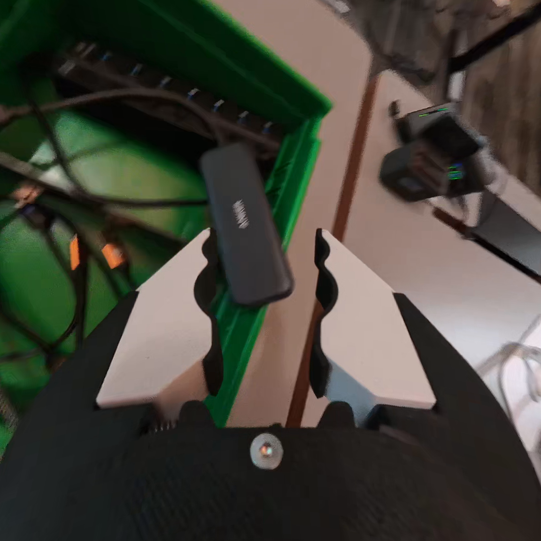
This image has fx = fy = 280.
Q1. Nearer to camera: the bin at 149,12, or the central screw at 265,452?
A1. central screw

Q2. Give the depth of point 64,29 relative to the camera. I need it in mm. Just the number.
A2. 201

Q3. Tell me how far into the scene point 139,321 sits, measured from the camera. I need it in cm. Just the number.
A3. 8

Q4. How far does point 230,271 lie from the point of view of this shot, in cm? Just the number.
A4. 17

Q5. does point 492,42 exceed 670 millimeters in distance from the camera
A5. yes

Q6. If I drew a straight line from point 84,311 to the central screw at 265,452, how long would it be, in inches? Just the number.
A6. 8

